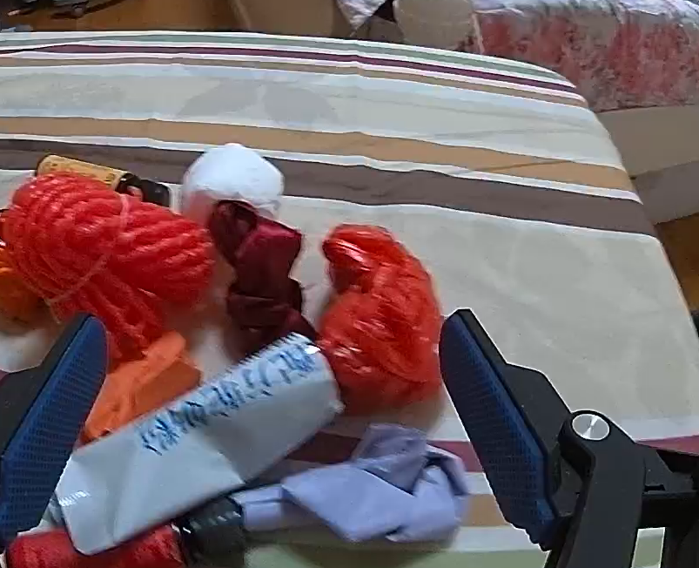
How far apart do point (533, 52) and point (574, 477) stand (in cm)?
69.5

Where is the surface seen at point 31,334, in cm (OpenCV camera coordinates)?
(-12.7, 2.6, 19.1)

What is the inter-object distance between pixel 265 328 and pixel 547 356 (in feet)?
0.382

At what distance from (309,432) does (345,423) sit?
2.5cm

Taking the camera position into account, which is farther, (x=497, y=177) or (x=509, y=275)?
(x=497, y=177)

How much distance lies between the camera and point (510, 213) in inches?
10.57

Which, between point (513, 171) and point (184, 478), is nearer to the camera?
point (184, 478)

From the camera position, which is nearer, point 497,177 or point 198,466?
point 198,466

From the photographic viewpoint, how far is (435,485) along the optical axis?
16.1 cm

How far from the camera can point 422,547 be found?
0.523 ft

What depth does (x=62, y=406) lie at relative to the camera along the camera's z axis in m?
0.086

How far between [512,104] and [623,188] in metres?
0.100

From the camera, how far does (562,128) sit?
334 millimetres

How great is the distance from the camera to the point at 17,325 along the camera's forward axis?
0.630ft

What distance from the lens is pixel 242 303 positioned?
18.7cm

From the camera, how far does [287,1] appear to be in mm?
1064

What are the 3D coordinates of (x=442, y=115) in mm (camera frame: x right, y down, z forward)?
(61, -104, 326)

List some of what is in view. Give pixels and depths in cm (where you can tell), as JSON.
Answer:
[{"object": "red bottle", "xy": [100, 565], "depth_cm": 12.2}, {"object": "grey tube", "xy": [222, 430], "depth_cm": 15.0}, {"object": "orange foam net", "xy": [109, 265]}]
